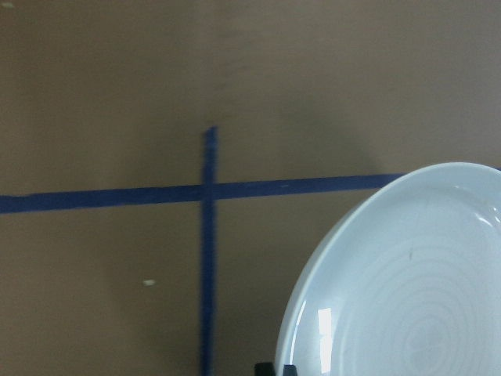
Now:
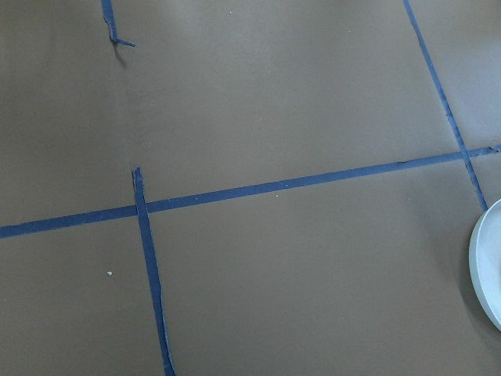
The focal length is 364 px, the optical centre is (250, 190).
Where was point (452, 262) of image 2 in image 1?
out of view
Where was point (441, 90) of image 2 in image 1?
out of view
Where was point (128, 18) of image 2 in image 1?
out of view
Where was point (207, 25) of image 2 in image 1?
out of view
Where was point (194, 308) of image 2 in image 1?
hidden
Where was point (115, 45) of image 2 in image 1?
out of view
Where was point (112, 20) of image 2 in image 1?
out of view
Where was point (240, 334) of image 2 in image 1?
hidden
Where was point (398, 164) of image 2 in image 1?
out of view
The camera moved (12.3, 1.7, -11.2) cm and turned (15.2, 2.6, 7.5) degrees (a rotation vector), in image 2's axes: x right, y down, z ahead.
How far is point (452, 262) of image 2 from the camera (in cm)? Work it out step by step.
In image 1: out of view, so can't triangulate
Estimated depth ≈ 41.8 cm
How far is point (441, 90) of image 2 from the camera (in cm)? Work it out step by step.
In image 1: out of view, so can't triangulate
Estimated depth ≈ 48.6 cm
